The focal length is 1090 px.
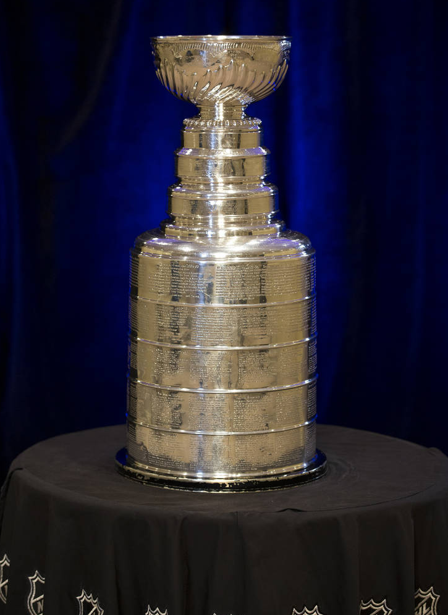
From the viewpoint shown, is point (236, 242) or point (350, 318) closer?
point (236, 242)

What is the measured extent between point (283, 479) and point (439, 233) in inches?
46.6

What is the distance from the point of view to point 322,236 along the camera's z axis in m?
3.28

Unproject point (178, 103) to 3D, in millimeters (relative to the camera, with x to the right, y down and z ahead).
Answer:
(-135, -611, 3274)

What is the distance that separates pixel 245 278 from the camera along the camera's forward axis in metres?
2.27

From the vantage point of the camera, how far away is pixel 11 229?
3.30 metres

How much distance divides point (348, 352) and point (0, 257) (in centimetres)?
109

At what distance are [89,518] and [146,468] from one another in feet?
0.76

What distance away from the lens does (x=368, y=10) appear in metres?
3.13

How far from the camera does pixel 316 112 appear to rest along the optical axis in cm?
321

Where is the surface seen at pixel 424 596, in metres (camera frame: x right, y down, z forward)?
(0.42, 0.60, 2.29)

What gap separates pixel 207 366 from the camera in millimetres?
2285

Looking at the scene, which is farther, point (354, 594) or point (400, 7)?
point (400, 7)

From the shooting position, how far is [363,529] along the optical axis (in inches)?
85.2

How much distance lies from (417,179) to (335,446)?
95cm

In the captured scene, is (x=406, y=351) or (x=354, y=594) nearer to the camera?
(x=354, y=594)

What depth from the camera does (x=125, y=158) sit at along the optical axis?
3.29m

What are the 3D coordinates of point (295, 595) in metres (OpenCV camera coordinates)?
(0.14, 0.56, 2.13)

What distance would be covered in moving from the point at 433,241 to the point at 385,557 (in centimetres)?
130

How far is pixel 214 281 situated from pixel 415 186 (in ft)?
3.77

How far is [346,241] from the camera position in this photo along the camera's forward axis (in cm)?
327
